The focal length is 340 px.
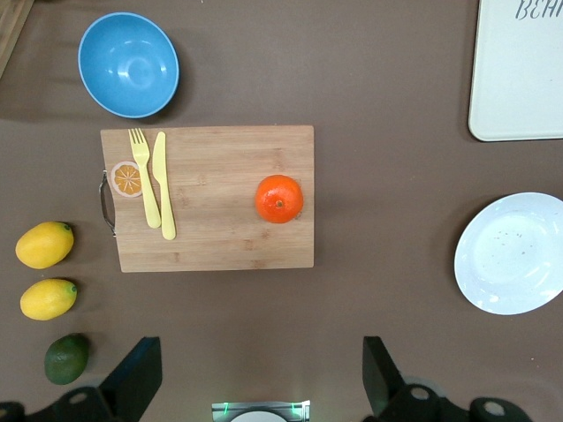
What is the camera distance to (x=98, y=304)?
1.983 feet

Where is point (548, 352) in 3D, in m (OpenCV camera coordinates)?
(0.524, 0.278, 0.659)

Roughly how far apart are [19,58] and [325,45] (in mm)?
454

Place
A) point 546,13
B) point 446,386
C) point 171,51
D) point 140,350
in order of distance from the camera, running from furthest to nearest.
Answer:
point 446,386, point 546,13, point 171,51, point 140,350

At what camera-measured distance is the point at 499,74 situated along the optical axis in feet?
1.736

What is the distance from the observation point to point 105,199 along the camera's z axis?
559 millimetres

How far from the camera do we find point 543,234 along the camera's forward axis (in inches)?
23.46

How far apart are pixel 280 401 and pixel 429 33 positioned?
2.296 ft

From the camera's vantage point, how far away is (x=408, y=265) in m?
0.606

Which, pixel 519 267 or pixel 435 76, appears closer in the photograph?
pixel 435 76

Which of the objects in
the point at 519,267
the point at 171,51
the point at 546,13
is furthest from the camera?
the point at 519,267

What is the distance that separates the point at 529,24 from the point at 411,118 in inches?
8.53

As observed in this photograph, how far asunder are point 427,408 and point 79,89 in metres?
0.600

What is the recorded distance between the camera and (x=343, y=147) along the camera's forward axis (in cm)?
55.3

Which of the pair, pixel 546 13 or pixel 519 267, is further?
pixel 519 267

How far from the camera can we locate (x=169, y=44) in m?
0.463

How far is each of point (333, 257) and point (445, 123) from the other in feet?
0.942

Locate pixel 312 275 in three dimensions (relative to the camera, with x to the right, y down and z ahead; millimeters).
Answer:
(55, 115, 604)

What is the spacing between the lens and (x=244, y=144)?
0.535m

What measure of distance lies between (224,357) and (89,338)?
24.6 cm

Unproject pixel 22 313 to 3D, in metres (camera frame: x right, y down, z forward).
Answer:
(-0.459, 0.183, 0.605)

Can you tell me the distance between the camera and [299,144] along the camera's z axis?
1.763 ft

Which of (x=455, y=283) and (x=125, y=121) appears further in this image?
(x=455, y=283)
